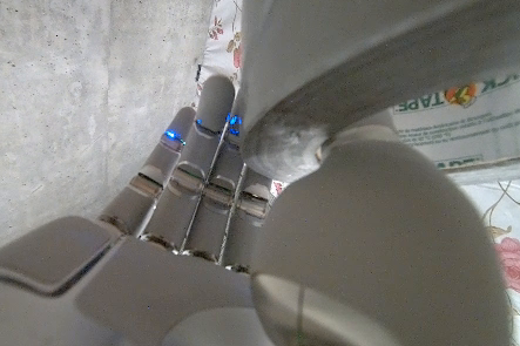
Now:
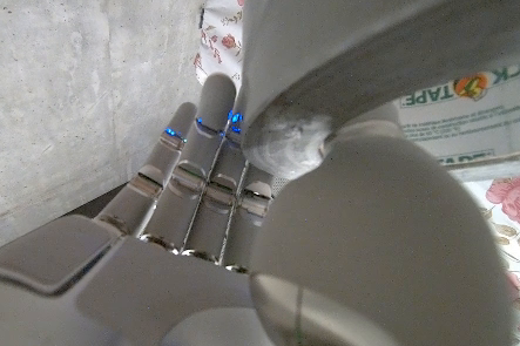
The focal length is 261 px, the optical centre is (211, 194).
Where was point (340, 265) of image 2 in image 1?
moved
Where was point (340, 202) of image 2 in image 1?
moved
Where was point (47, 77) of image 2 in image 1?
[44, 123]
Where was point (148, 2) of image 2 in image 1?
[147, 56]
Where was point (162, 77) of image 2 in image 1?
[156, 120]
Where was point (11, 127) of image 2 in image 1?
[2, 170]
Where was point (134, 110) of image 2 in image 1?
[127, 150]
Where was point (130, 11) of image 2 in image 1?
[130, 63]
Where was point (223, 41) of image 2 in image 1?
hidden
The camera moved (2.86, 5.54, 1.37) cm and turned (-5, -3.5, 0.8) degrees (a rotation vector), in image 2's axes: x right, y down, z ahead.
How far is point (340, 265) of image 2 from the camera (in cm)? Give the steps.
Same point in image 1: it moved, so can't triangulate
Depth ≈ 4.9 cm
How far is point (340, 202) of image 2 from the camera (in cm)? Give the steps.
Same point in image 1: it moved, so can't triangulate
Depth ≈ 5.5 cm
